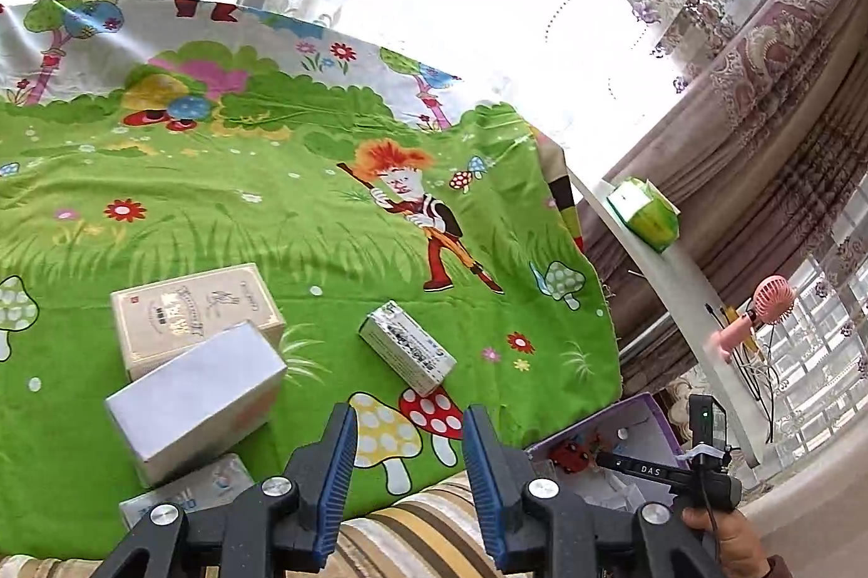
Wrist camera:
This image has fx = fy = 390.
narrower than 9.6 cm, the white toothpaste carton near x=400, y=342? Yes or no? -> Yes
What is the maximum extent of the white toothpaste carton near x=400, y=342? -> 7.4 cm
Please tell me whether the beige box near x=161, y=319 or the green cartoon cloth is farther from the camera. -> The green cartoon cloth
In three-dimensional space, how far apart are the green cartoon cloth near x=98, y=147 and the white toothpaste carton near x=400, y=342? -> 38.1 cm
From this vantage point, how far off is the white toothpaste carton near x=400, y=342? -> 28.7 cm
